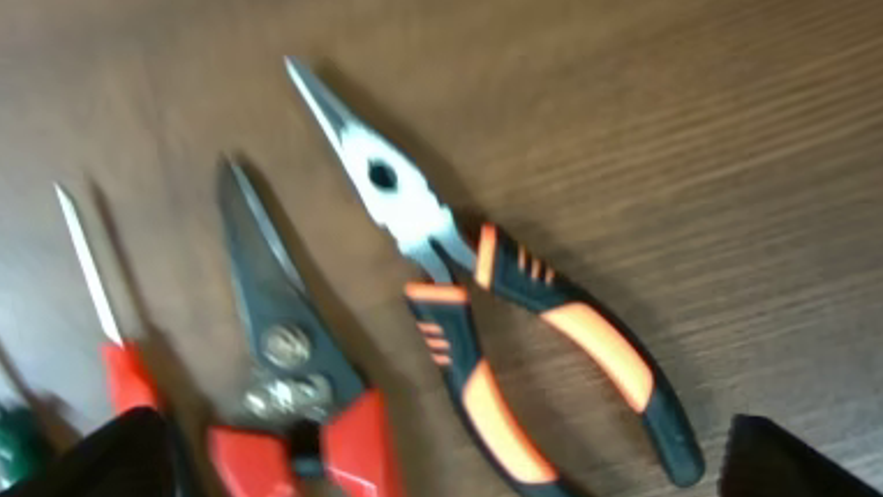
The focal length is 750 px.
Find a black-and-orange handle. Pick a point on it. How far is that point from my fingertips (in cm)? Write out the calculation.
Where the fingertips would meet: at (444, 448), depth: about 9.5 cm
Black-and-orange handle: at (512, 271), depth: about 20.8 cm
Forward = object depth - fingertip depth = 20.8 - 9.5 = 11.3 cm
Right of the fingertips: about 1.8 cm
Down from the fingertips: about -0.8 cm
Total distance = sqrt(forward^2 + right^2 + down^2) = sqrt(11.3^2 + 1.8^2 + (-0.8)^2) = 11.5 cm
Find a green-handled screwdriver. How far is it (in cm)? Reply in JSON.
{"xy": [15, 440], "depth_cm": 21.4}
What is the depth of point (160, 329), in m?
0.23
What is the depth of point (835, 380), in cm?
21.8
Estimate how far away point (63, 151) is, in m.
0.23
